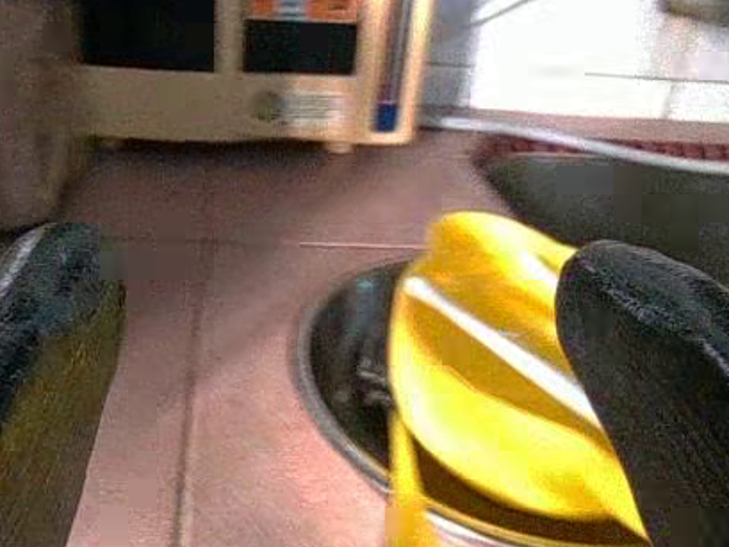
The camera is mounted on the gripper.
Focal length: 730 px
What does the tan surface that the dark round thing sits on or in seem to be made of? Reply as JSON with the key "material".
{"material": "tile"}
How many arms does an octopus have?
An octopus has eight arms.
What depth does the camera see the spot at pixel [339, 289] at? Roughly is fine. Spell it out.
Twenty-eight centimetres
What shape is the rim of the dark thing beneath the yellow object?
The rim is round.
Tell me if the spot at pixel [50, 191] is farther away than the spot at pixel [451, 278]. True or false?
True
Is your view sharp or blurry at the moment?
Blurry, with motion blur
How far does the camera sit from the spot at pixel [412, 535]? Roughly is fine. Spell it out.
Nineteen centimetres
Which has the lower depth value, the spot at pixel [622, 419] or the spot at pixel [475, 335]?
The spot at pixel [622, 419]
